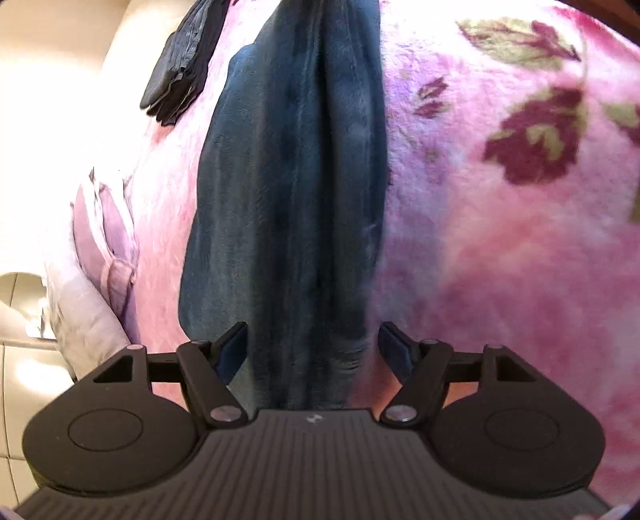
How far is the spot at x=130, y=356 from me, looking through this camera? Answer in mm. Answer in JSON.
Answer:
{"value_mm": 82}
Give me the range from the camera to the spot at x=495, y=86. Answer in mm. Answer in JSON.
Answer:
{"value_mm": 125}
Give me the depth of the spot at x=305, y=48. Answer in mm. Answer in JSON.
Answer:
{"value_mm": 137}
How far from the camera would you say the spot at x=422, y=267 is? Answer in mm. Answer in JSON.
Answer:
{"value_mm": 157}
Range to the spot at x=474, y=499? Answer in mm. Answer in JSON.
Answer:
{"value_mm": 35}
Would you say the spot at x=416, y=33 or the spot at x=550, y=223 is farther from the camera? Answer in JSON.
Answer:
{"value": "spot at x=416, y=33"}
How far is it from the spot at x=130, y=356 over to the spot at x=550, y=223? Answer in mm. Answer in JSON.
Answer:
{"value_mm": 182}
